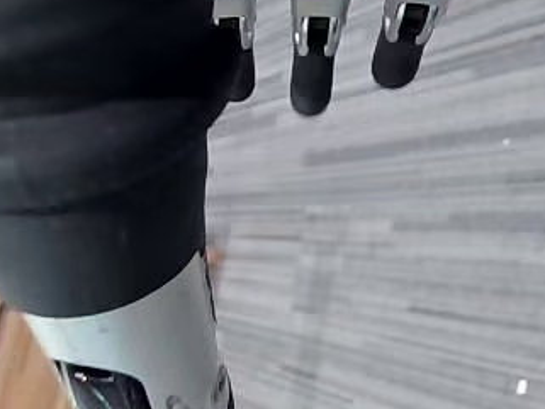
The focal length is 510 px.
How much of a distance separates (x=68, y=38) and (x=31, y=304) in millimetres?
37

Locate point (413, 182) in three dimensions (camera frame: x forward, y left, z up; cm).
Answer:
(75.8, -21.0, 3.3)

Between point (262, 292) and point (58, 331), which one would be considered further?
point (262, 292)

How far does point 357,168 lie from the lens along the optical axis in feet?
2.831

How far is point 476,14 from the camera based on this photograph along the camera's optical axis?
28.72 inches

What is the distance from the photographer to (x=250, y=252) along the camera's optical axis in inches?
41.73

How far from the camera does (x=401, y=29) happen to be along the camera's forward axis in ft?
0.482

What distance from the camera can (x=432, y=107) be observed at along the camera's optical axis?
2.493 ft

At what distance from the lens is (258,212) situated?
1.070 metres

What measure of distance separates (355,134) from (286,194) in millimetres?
200

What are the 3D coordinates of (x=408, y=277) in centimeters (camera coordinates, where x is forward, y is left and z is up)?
(73.2, -19.5, -10.4)

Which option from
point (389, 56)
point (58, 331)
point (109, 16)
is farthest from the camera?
point (389, 56)

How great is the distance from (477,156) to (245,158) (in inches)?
23.43

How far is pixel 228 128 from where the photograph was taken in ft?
4.158

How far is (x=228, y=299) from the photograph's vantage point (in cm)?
108.4

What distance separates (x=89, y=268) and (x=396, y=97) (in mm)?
814

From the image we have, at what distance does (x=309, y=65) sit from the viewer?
0.164 metres

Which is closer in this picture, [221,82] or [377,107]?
[221,82]

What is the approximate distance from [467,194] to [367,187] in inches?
7.33

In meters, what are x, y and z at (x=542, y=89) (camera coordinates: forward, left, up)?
(0.629, -0.333, 0.142)

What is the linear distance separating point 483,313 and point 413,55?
0.548m

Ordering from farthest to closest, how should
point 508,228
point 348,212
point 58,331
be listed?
1. point 348,212
2. point 508,228
3. point 58,331
